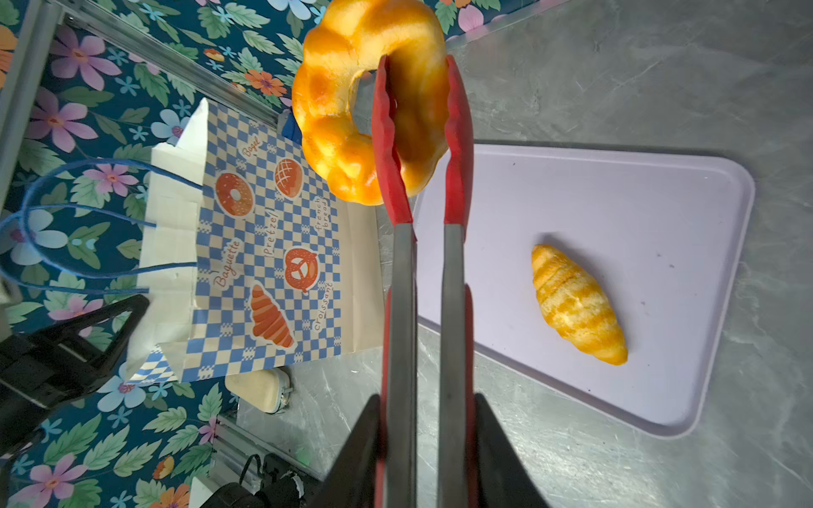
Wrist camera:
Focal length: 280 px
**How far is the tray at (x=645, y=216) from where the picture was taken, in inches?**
I'd estimate 12.4 in.

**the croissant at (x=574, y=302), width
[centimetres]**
That'd be about 6.2 cm.

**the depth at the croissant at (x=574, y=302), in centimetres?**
The camera is 29.8 cm from the croissant at (x=574, y=302).

